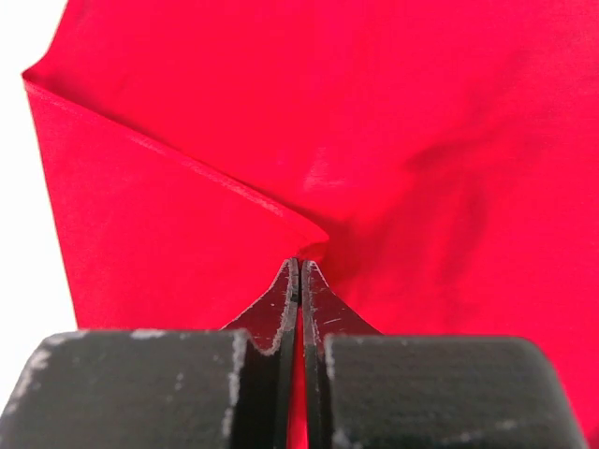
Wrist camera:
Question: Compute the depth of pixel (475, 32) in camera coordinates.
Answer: 171 millimeters

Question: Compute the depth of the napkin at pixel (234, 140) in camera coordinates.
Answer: 216 millimeters

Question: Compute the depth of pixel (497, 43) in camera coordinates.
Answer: 167 millimeters

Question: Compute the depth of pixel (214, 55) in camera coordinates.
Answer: 223 millimeters

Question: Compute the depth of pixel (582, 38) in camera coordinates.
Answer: 157 millimeters

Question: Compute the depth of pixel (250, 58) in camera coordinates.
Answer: 214 millimeters

